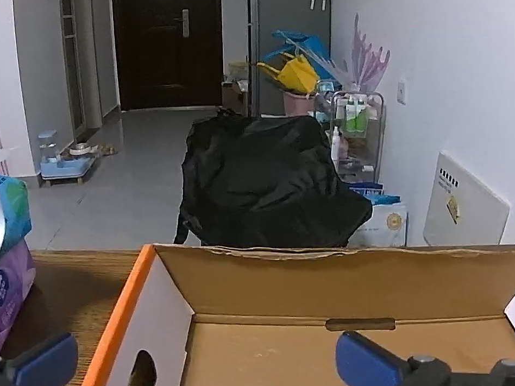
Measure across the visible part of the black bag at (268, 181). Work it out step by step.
True size ≈ 50.8 cm
Opposite edges: (182, 177), (348, 186)
Size in the image = √((348 − 182)² + (186 − 177)²) = 166 px
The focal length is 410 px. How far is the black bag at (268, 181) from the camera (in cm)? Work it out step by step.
Depth = focal length × true size ÷ size in the image = 410 × 50.8 ÷ 166 = 125.5 cm
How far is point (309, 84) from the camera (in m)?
2.185
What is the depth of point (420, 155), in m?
1.342
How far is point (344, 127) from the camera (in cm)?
162.4
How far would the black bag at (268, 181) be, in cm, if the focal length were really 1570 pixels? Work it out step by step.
Depth = focal length × true size ÷ size in the image = 1570 × 50.8 ÷ 166 = 480.5 cm
